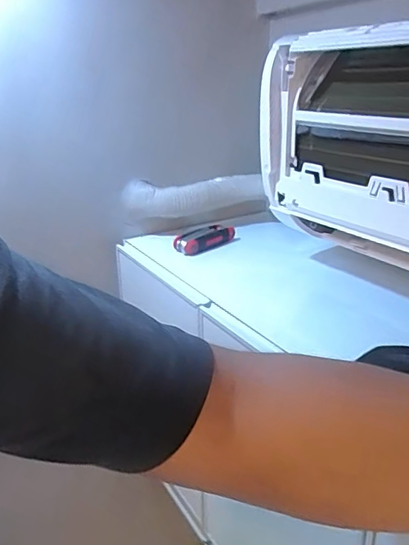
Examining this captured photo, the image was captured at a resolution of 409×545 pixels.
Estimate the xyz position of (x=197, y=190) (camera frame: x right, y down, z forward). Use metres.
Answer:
(-0.011, -0.139, 0.790)

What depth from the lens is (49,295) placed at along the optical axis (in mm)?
280

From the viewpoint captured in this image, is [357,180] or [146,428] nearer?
[146,428]

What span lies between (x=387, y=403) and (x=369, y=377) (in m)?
0.02

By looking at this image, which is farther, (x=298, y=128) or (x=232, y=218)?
(x=232, y=218)

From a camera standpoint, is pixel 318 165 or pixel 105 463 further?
pixel 318 165

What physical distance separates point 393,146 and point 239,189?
1.174ft

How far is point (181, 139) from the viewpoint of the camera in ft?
4.01

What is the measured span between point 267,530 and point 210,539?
4.90 inches

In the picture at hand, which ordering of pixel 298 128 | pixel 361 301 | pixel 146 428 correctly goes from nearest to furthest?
pixel 146 428 → pixel 298 128 → pixel 361 301

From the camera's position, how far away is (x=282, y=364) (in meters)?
0.33

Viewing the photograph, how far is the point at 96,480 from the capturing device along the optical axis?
3.974 feet

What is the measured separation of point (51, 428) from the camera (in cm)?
27.4

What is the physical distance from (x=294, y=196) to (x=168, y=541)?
3.083 ft

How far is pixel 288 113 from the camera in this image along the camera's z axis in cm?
57.3

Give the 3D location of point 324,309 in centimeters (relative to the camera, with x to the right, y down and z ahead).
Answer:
(17.4, 5.2, 69.4)

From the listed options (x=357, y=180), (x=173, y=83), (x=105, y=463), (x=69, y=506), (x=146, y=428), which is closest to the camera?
(x=146, y=428)

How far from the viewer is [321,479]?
0.29 meters

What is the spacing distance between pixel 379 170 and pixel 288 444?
31.8 cm

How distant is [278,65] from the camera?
550 millimetres

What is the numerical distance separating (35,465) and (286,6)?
116.7 cm

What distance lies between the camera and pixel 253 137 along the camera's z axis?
1.18 metres

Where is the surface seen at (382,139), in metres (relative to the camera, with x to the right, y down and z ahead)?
(0.181, -0.136, 0.476)
